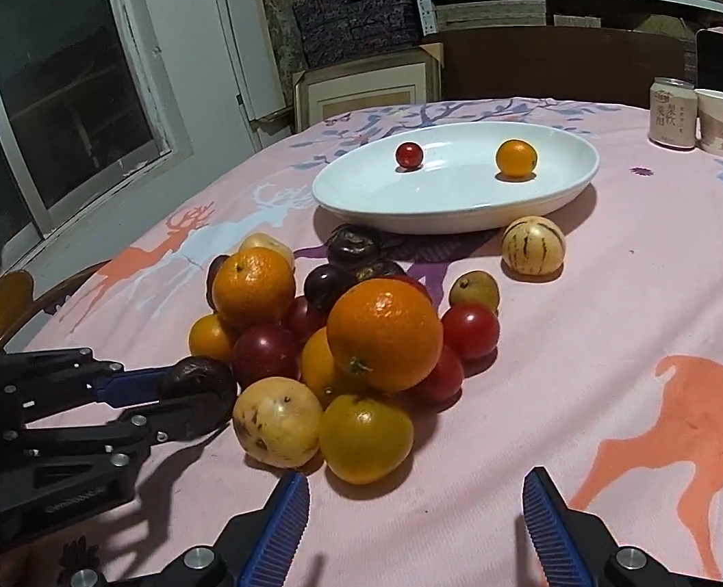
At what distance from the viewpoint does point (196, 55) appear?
52.34 inches

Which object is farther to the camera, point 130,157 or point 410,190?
point 130,157

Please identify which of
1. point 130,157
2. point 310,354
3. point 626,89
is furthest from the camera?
point 130,157

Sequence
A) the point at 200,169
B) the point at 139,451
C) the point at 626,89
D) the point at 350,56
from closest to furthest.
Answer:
1. the point at 139,451
2. the point at 626,89
3. the point at 200,169
4. the point at 350,56

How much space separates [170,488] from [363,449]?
11.1cm

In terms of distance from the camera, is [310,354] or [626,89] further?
[626,89]

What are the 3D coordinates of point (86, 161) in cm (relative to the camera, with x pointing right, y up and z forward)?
(-96.4, 50.3, 119.8)

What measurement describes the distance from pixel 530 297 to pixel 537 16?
140.2 cm

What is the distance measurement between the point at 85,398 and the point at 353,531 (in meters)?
0.156

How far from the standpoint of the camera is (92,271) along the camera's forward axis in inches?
30.66

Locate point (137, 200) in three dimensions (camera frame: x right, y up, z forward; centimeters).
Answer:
(-77.5, 35.0, 129.5)

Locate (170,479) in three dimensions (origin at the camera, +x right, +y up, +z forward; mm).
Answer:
(-101, -89, 184)

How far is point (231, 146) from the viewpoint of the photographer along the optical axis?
1.560m

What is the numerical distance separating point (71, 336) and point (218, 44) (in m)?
1.479

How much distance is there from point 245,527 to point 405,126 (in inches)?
25.26

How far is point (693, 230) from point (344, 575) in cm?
32.7

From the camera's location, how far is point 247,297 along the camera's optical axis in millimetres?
215

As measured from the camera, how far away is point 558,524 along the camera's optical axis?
77 mm

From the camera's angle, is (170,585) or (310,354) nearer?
(170,585)

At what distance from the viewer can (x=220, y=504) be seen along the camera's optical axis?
16.5cm

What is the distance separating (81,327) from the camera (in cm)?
35.5

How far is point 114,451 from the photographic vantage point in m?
0.141

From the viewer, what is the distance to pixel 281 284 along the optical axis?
0.223m
